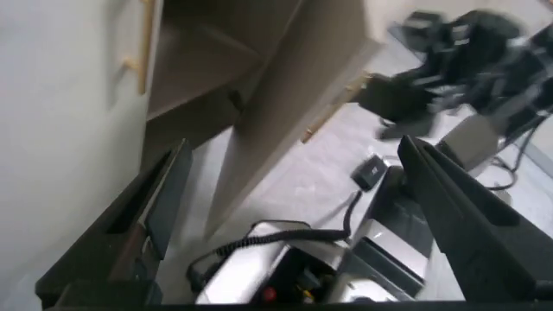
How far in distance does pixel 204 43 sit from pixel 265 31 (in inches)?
5.77

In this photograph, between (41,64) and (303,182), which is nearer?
(41,64)

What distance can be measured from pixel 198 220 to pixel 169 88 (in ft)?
1.44

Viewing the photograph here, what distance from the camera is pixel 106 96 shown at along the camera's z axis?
1.113 feet

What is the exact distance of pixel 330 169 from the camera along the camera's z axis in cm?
120.9

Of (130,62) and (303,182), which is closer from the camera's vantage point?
(130,62)

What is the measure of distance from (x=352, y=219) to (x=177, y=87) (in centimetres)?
83.0

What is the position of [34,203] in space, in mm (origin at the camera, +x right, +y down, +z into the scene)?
(-338, 62, 397)

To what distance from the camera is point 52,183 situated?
39.4cm

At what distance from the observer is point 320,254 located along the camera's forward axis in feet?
2.51

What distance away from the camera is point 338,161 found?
1.26 metres

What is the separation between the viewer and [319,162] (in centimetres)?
119.4

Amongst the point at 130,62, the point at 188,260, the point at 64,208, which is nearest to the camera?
the point at 130,62

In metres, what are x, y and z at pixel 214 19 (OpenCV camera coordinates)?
(-0.149, -0.346, 0.701)

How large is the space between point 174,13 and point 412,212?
0.71 metres

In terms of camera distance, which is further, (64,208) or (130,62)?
(64,208)

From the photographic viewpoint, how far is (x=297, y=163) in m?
1.13

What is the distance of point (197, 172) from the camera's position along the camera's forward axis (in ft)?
2.98

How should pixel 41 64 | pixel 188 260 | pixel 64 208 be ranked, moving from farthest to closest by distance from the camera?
1. pixel 188 260
2. pixel 64 208
3. pixel 41 64

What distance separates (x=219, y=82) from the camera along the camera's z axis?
60.3cm

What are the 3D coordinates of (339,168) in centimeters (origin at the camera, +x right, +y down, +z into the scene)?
(28.2, 3.9, 124.4)

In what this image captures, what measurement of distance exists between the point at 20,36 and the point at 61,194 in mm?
311

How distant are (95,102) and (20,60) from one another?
0.378 ft
